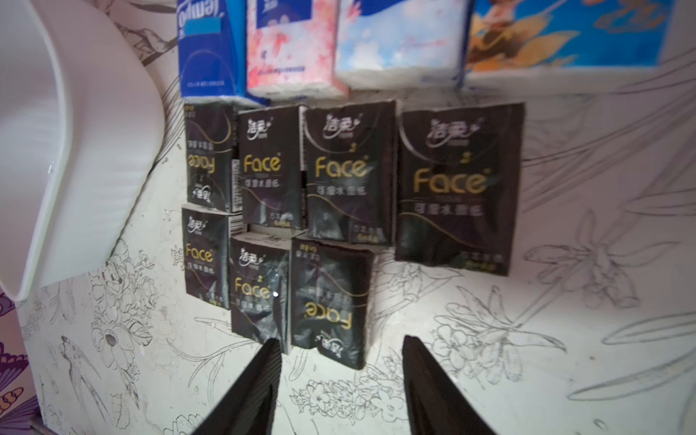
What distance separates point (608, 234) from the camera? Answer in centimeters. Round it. 10 centimeters
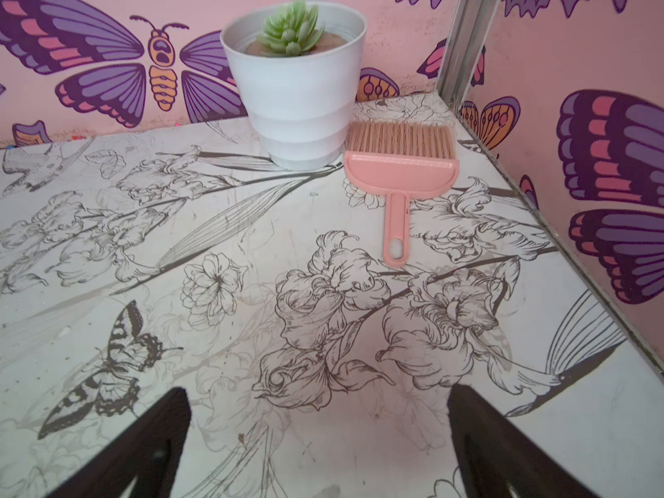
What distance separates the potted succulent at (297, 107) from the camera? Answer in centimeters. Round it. 24 centimeters
